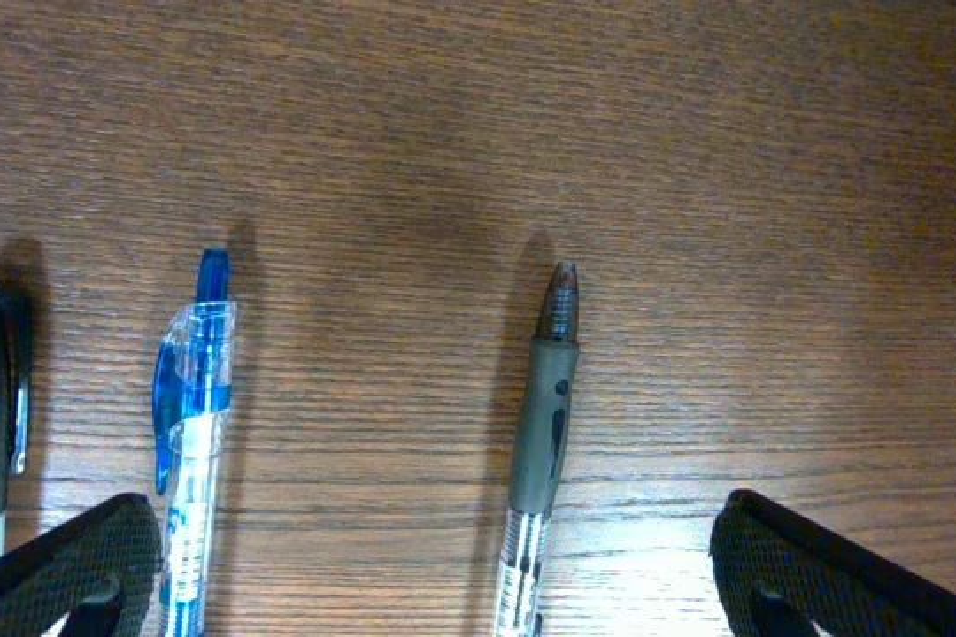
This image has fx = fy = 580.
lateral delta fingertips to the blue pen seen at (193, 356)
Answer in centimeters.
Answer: 5.0 cm to the left.
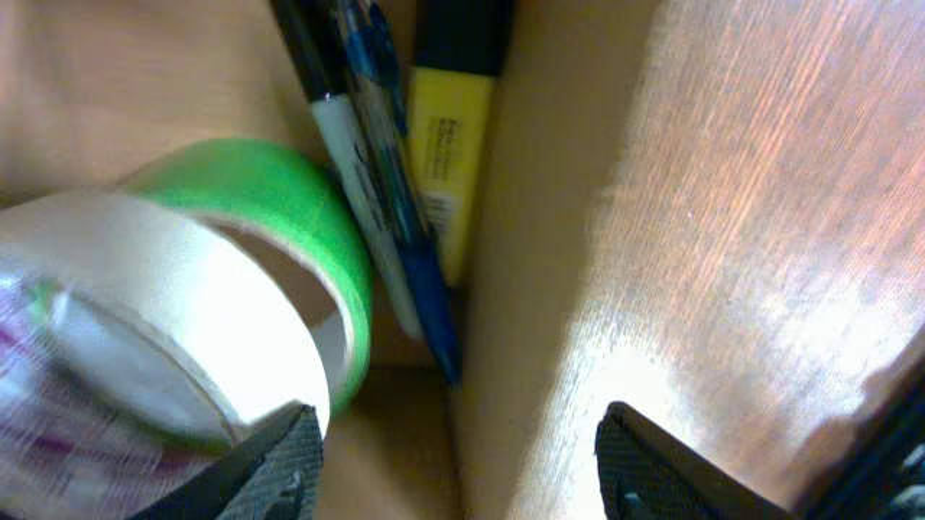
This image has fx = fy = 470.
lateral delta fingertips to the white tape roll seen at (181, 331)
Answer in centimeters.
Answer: 5.7 cm to the left.
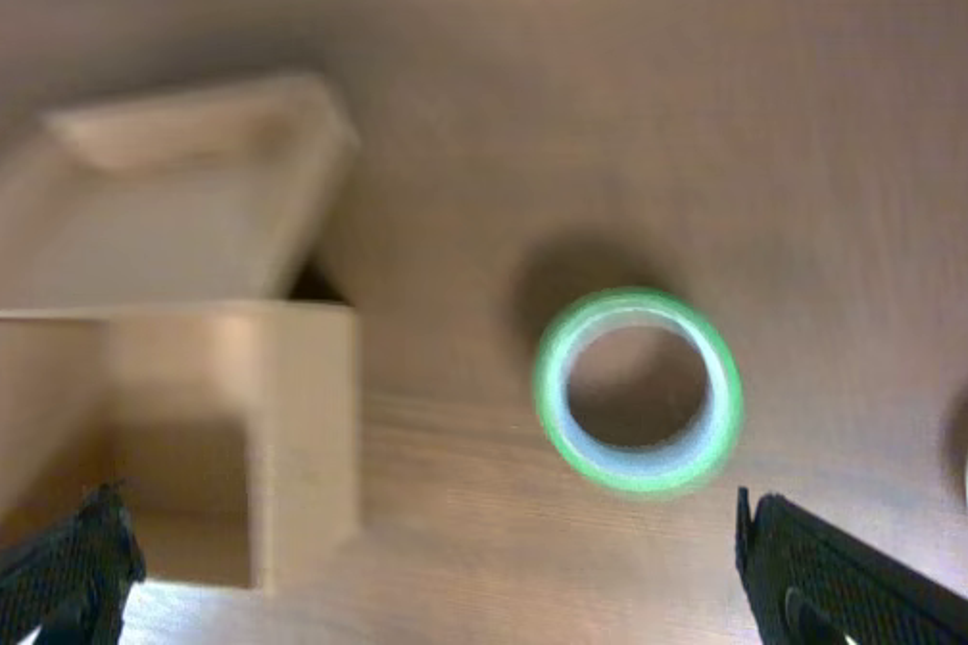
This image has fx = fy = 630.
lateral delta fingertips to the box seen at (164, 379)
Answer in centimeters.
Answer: 19.3 cm to the left.
